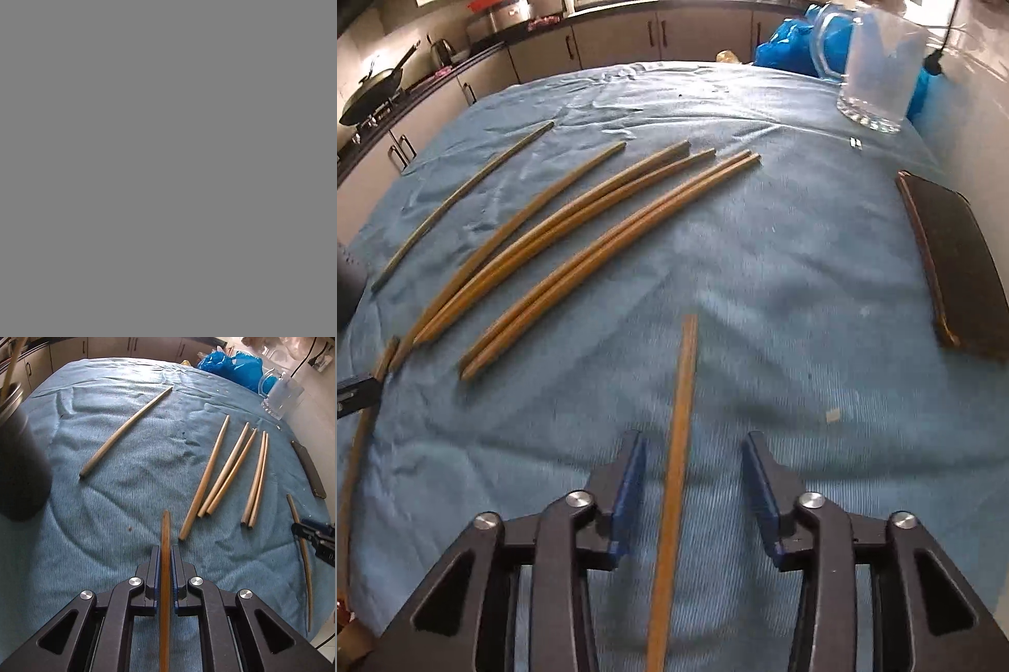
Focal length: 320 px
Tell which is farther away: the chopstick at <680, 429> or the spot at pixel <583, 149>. the spot at pixel <583, 149>
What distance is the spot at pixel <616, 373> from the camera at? 5.5in
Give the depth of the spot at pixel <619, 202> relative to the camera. 7.5in
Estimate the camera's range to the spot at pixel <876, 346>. 5.3in
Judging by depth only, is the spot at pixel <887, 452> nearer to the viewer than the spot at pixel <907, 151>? yes
